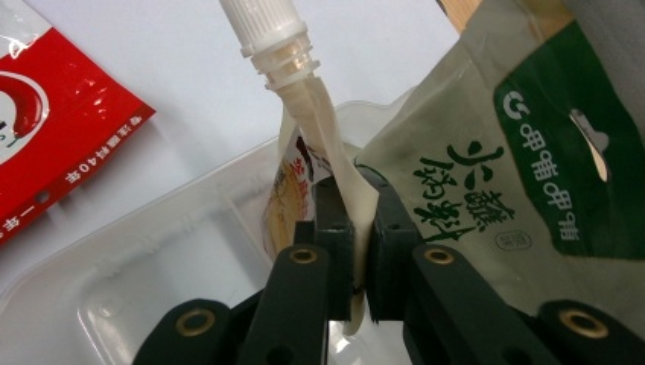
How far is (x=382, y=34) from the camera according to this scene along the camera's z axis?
11.32 inches

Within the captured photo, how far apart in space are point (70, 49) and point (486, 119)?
0.850 ft

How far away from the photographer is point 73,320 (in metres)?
0.186

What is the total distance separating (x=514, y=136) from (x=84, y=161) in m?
0.228

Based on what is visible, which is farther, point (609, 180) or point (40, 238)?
point (40, 238)

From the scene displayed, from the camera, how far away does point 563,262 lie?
12.8 cm

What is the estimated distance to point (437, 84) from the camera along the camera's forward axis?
0.528ft

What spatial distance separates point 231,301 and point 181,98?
0.144 m

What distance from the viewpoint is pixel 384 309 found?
79mm

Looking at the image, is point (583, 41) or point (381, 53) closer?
point (583, 41)

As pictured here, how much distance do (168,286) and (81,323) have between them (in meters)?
0.048

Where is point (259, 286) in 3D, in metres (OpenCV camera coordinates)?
(-0.041, 0.068, 0.215)

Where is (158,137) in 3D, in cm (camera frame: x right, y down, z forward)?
(-11.0, -3.0, 22.3)

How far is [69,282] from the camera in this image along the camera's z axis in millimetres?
190

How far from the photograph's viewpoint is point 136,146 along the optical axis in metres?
0.218

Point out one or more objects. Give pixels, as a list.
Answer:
- cream spouted pouch [318, 130]

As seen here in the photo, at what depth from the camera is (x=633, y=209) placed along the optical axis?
0.320ft

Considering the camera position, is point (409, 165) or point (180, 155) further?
point (180, 155)
